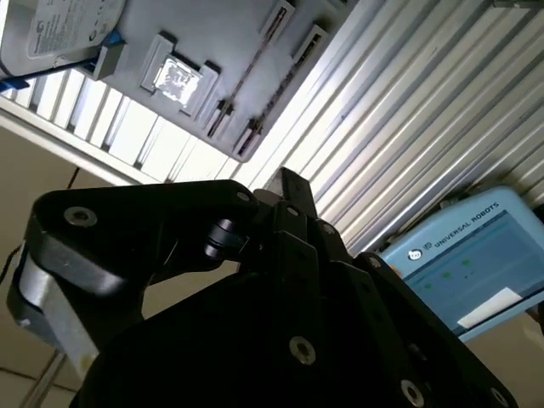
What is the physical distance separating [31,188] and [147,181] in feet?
0.47

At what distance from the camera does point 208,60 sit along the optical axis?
319 millimetres

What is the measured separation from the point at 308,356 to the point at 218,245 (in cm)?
5.2

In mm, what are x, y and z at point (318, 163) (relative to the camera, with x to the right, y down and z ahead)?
(54, -45, 382)

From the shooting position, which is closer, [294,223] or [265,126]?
[294,223]

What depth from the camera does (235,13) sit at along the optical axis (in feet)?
0.98

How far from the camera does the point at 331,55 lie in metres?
0.32

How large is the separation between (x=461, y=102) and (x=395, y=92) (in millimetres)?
70

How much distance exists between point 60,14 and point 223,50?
0.446 feet

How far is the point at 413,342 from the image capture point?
95mm

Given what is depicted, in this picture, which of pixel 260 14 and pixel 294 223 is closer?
pixel 294 223

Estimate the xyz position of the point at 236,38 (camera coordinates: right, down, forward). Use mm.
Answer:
(-32, -152, 309)

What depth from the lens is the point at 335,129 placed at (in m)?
0.36

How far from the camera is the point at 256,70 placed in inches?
12.74

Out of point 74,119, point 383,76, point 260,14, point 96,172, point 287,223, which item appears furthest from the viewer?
point 96,172

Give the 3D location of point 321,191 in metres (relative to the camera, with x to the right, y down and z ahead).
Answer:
(0.061, -0.014, 0.402)

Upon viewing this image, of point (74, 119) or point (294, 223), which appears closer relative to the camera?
point (294, 223)

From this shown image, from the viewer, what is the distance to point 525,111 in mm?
347

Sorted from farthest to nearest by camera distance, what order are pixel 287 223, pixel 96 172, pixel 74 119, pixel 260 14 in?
pixel 96 172
pixel 74 119
pixel 260 14
pixel 287 223

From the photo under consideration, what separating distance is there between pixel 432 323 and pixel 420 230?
1.040 ft

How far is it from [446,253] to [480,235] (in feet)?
0.14

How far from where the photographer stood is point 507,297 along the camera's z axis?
444mm

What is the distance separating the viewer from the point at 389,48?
12.51 inches
